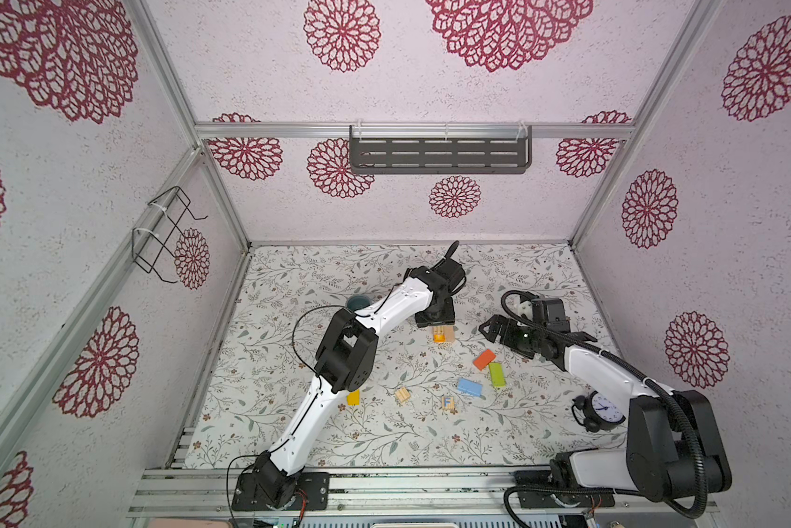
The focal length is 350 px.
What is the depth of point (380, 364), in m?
0.948
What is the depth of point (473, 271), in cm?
116.7
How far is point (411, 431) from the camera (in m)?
0.838
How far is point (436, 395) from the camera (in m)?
0.895
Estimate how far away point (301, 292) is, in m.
1.105
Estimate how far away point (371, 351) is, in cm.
59.8
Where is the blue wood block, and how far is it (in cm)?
(464, 385), 90.2 cm
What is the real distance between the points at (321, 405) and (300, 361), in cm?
9.4
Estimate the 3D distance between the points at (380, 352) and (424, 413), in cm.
20.2
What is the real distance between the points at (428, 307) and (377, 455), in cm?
37.2
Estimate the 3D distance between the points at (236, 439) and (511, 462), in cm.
64.1
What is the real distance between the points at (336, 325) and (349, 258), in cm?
60.2
